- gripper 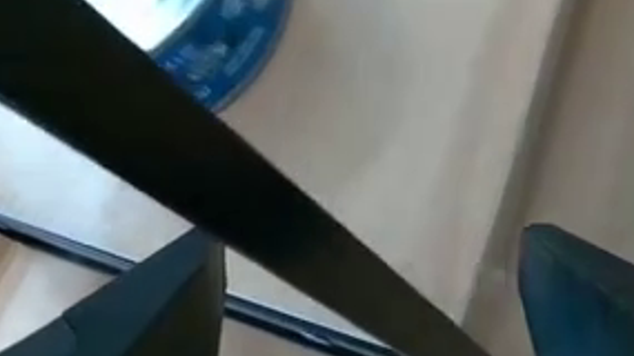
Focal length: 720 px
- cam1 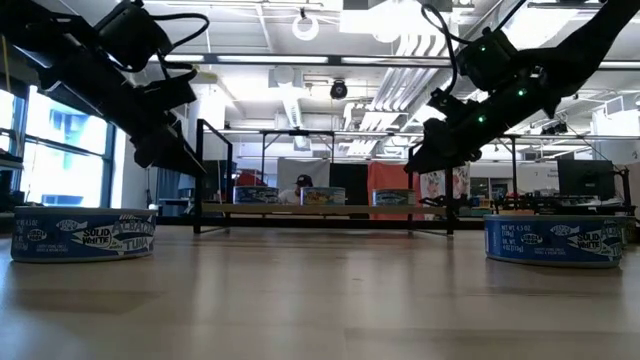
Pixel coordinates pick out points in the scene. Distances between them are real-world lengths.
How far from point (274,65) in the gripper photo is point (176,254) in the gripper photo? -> Looks like 12.7cm.
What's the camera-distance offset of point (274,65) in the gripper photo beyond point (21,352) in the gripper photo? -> Point (274,65) in the gripper photo is 14.6cm farther back.
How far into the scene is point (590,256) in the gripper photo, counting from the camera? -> The depth is 9.4cm.
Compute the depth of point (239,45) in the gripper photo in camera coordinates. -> About 20.7cm.
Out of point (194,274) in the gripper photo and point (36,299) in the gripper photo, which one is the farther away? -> Point (36,299) in the gripper photo, I'd say.
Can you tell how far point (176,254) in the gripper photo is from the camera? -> It's roughly 9.4cm from the lens.
